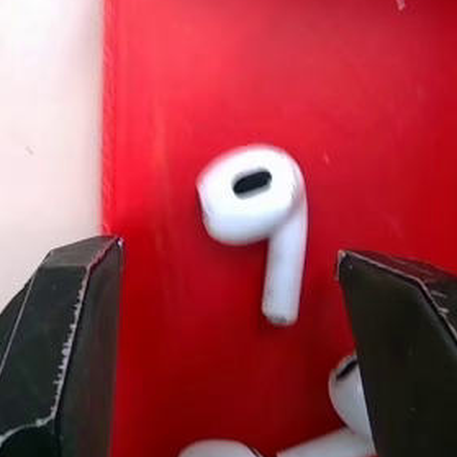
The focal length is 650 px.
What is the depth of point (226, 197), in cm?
11.2
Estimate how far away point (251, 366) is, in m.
0.12
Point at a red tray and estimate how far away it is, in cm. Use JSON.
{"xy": [400, 10], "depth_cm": 11.9}
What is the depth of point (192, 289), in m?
0.12
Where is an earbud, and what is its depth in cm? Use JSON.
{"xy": [251, 187], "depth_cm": 11.4}
